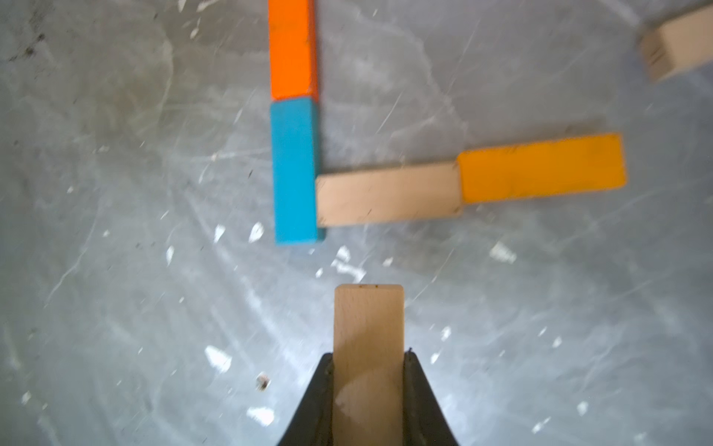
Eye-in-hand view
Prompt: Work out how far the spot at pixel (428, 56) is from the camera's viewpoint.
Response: 0.17 metres

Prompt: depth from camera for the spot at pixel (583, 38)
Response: 0.16 metres

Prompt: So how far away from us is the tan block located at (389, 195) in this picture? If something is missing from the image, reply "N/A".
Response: 0.16 metres

